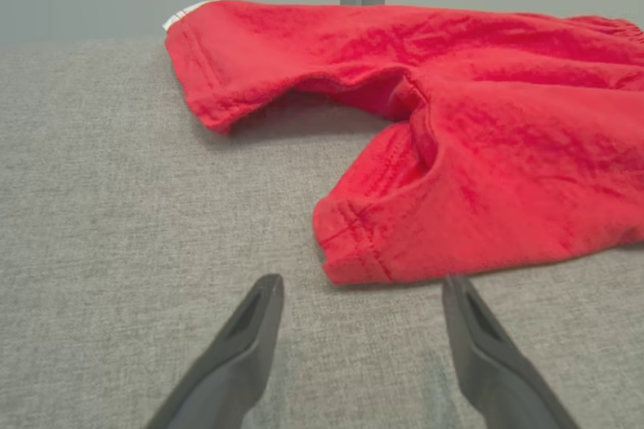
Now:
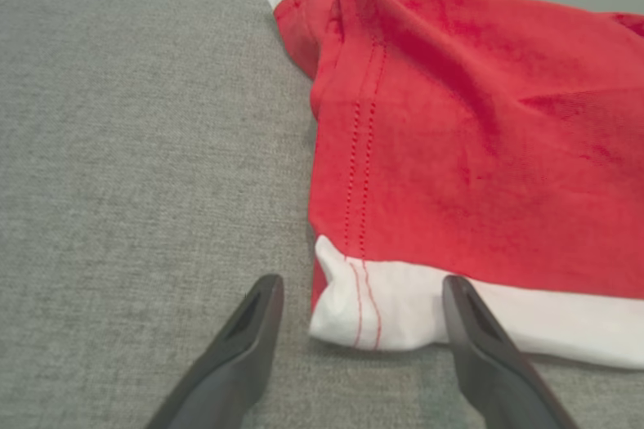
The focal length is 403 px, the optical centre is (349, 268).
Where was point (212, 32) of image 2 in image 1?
[69, 126]
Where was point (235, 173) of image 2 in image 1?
[84, 284]
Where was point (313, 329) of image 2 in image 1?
out of view
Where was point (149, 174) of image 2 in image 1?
out of view
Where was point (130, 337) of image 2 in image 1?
out of view
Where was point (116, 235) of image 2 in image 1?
out of view
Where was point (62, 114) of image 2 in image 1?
out of view
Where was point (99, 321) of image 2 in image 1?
out of view
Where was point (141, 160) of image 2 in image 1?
out of view
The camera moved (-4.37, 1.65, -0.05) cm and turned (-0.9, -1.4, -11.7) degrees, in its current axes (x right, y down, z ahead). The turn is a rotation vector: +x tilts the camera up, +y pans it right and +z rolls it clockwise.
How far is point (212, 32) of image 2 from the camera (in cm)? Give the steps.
Match in image 1: (69, 126)
Lens distortion: too large to triangulate
Estimated depth ≈ 18.0 cm
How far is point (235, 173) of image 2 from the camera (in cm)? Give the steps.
Match in image 1: (84, 284)
Lens distortion: small
With the camera's turn undone = (84, 284) rotated by (0.9, 1.4, 11.7) degrees = (101, 225)
Disparity in x = 101 - 235 = -134 px
Pixels from centre = 101 - 349 = -248 px
Depth = (focal length · move right - pixels from centre · move ahead) / disparity = (403 · (-4.37) - (-248) · (-0.05)) / (-134) = (-1761.11 - 12.4) / (-134) = -1773.51 / (-134) = 13.2 cm
